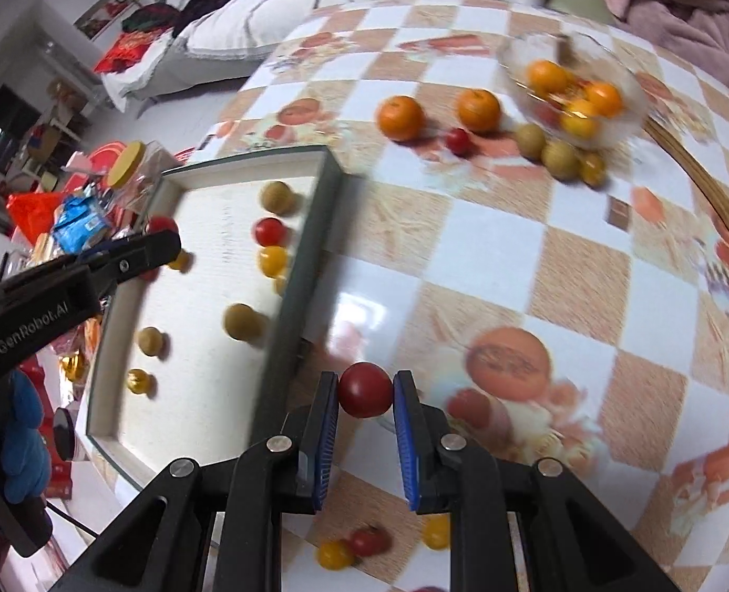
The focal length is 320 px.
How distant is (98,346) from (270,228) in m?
0.21

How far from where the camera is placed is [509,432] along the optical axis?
15.6cm

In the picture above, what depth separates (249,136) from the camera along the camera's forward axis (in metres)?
0.30

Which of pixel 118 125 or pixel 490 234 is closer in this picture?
pixel 490 234

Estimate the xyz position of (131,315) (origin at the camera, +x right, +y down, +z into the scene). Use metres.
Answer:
(-0.240, 0.019, 0.270)

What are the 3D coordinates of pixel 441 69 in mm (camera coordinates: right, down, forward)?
(76, -225, 257)

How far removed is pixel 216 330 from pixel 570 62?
1.302ft

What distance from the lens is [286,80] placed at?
326mm

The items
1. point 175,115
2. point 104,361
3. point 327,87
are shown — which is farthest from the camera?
point 175,115

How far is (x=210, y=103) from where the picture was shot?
1.44m

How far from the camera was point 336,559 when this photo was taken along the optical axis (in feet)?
0.47

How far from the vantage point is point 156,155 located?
0.49 m

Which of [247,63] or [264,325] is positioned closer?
[264,325]

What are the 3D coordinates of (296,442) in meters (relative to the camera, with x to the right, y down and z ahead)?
(-0.019, 0.040, 0.081)

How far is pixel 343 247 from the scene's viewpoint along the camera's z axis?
22.4 cm

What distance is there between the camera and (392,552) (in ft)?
0.49

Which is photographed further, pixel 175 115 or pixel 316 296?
pixel 175 115

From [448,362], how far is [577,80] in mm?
265

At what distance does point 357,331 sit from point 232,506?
15.2 cm

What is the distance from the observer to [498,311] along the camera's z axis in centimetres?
17.9

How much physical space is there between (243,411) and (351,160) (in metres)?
0.21

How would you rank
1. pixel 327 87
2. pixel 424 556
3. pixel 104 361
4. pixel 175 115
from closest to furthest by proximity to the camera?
pixel 424 556 < pixel 104 361 < pixel 327 87 < pixel 175 115

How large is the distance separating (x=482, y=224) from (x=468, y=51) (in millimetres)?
223
